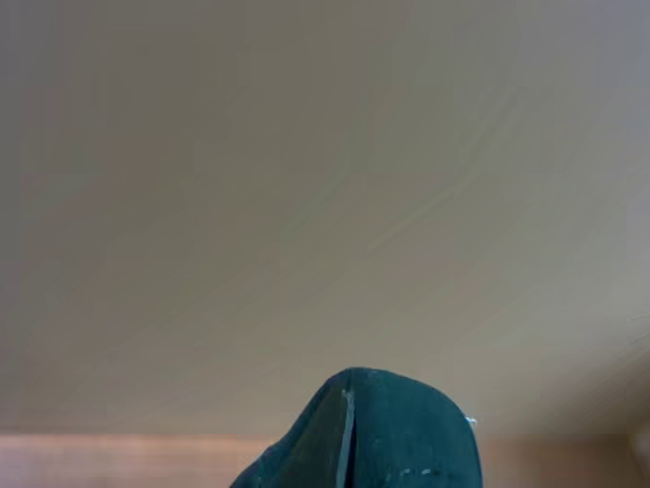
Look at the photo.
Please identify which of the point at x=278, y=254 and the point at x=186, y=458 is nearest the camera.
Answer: the point at x=278, y=254
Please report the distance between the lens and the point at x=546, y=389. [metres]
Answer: 0.629 meters
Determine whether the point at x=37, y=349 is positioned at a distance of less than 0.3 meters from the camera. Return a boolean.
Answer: false
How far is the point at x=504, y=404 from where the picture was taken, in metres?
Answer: 0.639 meters
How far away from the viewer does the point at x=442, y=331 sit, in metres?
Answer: 0.498 meters
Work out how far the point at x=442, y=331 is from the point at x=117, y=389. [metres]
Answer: 0.350 meters
